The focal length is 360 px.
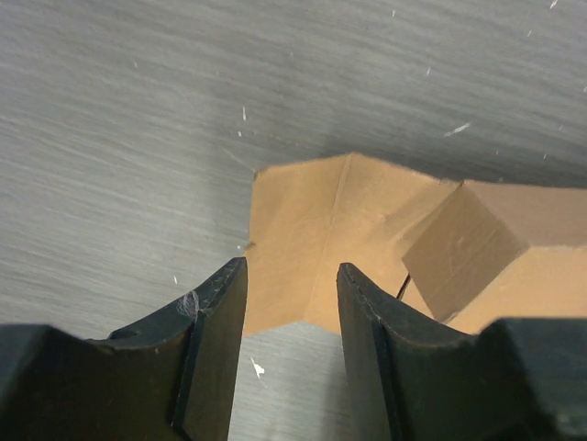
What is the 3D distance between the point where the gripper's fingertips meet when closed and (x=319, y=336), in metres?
0.223

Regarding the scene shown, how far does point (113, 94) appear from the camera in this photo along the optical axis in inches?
12.16

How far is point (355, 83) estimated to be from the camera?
30.6cm

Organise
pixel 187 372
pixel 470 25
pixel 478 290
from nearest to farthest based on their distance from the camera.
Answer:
pixel 187 372 → pixel 478 290 → pixel 470 25

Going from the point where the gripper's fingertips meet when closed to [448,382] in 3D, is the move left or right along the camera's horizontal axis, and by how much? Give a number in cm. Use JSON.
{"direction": "right", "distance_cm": 2.4}

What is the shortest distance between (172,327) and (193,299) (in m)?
0.020

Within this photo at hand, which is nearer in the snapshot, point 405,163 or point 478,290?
point 478,290

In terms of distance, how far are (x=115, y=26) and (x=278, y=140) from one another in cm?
16.6

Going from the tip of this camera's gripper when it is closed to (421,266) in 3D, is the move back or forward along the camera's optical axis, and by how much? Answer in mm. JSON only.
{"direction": "forward", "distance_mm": 88}

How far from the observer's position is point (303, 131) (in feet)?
1.030

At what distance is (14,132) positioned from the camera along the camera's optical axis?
1.035ft

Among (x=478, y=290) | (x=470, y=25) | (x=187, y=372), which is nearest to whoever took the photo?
(x=187, y=372)

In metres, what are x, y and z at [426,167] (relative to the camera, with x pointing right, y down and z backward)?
(0.118, -0.048, -0.319)

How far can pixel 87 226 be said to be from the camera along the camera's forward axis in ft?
1.087

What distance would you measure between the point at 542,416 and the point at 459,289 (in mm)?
182

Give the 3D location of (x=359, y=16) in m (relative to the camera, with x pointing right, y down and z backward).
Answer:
(0.054, -0.171, -0.296)

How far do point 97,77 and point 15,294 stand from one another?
22.3cm

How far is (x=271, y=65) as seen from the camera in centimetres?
30.4

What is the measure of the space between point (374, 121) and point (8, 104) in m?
0.320

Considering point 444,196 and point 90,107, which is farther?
point 90,107

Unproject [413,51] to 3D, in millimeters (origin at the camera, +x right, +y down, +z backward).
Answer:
(101, -143, -300)

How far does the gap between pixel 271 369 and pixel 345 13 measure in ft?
1.090

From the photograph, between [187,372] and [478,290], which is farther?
[478,290]

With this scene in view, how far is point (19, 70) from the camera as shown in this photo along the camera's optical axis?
0.306 meters

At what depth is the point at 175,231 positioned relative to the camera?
33.2 cm

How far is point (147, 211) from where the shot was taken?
328 mm

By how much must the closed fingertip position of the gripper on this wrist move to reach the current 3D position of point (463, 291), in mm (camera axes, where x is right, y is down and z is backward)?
(95, 21, -47)
